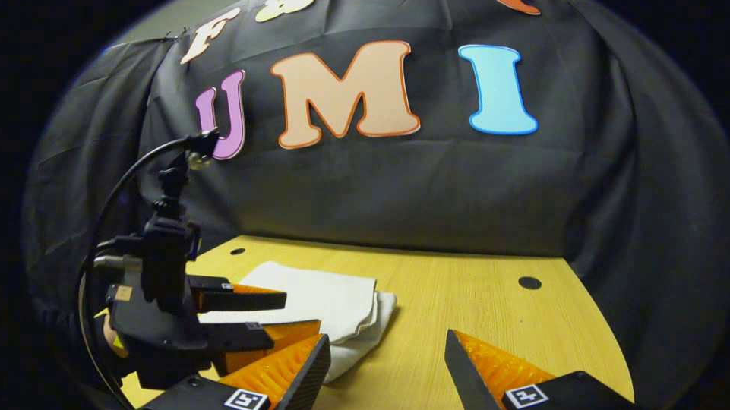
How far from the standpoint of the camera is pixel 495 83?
43.1 centimetres

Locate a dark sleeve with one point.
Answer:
(69, 337)

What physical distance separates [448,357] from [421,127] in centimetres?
51.7

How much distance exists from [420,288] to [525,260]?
0.298 metres

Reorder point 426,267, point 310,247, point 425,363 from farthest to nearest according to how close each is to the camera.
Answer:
1. point 310,247
2. point 426,267
3. point 425,363

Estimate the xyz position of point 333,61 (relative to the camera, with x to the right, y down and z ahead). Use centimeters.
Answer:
(-9.0, -42.6, 52.3)

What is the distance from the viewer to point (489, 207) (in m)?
0.518

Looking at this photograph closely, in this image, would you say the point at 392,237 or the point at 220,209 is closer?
the point at 392,237

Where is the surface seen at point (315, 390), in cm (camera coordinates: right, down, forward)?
(-2.9, 10.7, 9.0)

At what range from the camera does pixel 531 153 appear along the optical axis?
0.442m

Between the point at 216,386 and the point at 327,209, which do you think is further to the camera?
the point at 327,209

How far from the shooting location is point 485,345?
10.0cm

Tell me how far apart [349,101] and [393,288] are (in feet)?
1.653

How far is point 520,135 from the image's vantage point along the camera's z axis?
17.40 inches

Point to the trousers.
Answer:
(323,303)

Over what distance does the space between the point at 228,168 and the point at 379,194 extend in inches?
21.30

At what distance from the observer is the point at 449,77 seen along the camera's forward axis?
47.1cm

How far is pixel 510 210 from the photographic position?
0.499 metres

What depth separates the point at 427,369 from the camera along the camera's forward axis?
0.245 m
